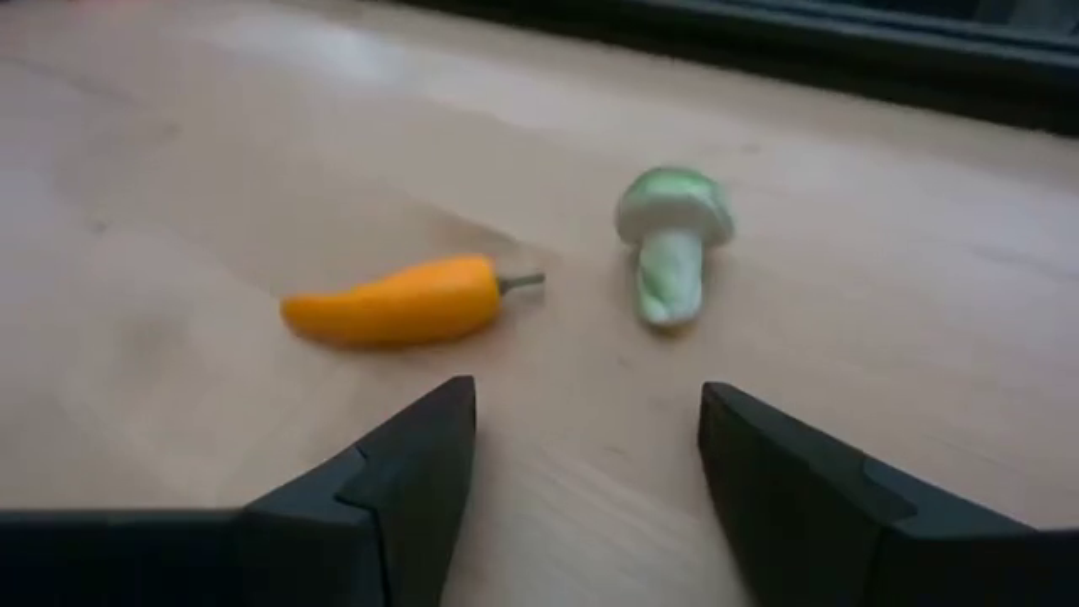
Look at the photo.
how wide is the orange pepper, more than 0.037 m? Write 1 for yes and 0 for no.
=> 0
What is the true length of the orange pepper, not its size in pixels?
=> About 0.056 m.
